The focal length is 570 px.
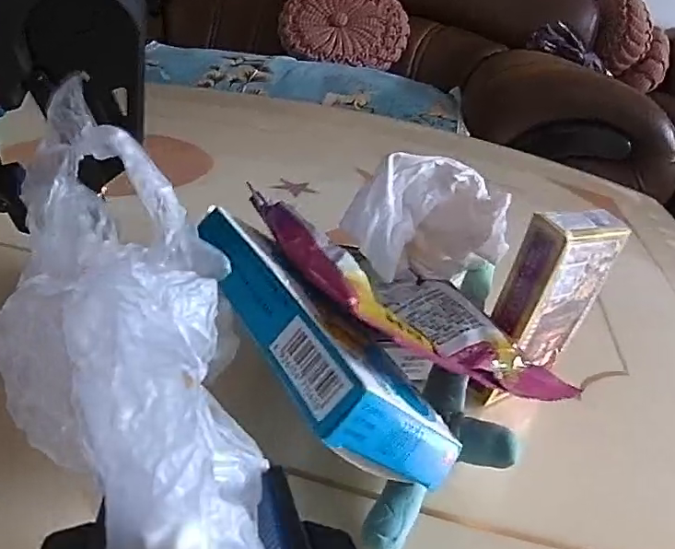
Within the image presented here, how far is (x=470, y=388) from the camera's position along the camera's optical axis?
0.838 ft

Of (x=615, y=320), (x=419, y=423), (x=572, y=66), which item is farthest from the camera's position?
(x=572, y=66)

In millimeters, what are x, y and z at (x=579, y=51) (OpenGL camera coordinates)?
(680, 604, -1354)

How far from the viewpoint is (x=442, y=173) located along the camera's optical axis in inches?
9.95

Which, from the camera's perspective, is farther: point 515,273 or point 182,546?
point 515,273

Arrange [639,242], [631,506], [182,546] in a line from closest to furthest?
1. [182,546]
2. [631,506]
3. [639,242]

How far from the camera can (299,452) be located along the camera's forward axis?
0.204 meters

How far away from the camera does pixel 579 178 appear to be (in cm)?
71.2

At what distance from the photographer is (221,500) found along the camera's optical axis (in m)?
0.090

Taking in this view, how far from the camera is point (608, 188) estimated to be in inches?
27.82

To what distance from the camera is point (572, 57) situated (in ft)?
4.416

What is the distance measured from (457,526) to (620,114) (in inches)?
43.12

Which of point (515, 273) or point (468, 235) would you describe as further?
point (468, 235)

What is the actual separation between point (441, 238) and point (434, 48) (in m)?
1.452

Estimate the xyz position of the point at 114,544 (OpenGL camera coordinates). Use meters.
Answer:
(-0.035, -0.044, -0.080)

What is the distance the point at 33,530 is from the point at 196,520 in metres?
0.104

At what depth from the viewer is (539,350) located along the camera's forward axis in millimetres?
247

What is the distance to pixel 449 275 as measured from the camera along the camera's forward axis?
0.828 ft

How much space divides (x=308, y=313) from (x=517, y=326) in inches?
4.21

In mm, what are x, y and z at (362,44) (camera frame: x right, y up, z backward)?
(94, 628, -1475)

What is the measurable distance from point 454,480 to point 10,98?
214 millimetres

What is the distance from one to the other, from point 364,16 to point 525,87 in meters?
0.592

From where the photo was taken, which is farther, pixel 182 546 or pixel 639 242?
pixel 639 242
